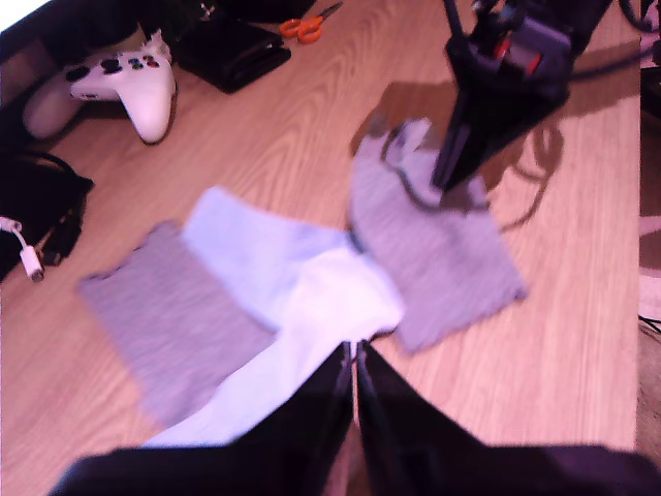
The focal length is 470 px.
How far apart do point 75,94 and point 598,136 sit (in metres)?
0.473

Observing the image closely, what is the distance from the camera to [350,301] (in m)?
0.294

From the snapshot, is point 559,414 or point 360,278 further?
point 360,278

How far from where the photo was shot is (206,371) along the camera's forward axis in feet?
0.969

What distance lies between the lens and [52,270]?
368 mm

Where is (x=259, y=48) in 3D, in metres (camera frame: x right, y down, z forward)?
(-0.082, -0.216, 0.493)

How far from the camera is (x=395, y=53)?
49.3cm

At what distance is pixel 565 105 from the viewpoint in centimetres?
40.6

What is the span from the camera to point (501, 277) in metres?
0.302

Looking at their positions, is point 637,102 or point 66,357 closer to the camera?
point 66,357

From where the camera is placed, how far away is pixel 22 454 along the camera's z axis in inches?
10.94

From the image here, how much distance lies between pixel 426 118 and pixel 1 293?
375 mm

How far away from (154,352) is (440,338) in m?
0.186

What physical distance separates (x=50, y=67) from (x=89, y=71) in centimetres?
12.5

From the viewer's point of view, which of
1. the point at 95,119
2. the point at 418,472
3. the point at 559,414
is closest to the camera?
the point at 418,472

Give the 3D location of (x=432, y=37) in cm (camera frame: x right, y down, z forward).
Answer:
(10.1, -23.0, 50.1)

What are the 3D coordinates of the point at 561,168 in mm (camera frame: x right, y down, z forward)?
(172, -65, 361)

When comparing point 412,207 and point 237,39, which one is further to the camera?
point 237,39

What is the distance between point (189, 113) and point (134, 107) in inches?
2.29

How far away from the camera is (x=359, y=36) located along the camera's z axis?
52.3 centimetres

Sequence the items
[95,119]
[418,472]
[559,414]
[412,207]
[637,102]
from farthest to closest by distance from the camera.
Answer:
[95,119]
[637,102]
[412,207]
[559,414]
[418,472]

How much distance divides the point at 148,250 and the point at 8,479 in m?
0.169

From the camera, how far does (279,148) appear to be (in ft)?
1.387
